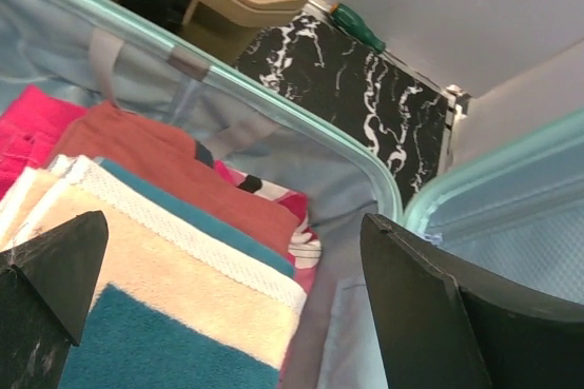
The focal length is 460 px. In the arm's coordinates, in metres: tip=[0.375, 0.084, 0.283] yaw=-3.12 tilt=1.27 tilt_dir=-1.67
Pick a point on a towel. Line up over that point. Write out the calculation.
Towel: at (164, 292)
Going straight down, the gripper lands at: (158, 274)
Error right in the picture: about 0.005 m
Error up in the picture: about -0.010 m
Picture right, in the arm's axes = (cos(yaw), sin(yaw)) = (cos(-3.12), sin(-3.12)) = (-1.000, -0.022)
Picture up, in the arm's axes = (-sin(yaw), cos(yaw)) = (0.022, -1.000)
Move = error right * picture right + error up * picture up = 0.005 * (-1.000, -0.022) + (-0.010) * (0.022, -1.000) = (-0.005, 0.010) m
Target = tip + move = (0.375, 0.084) + (-0.005, 0.010) = (0.370, 0.094) m
Distance to move = sqrt((-0.005)^2 + 0.010^2) = 0.011 m
Lined up to begin with (within 0.02 m)? 0.011 < 0.02, so yes
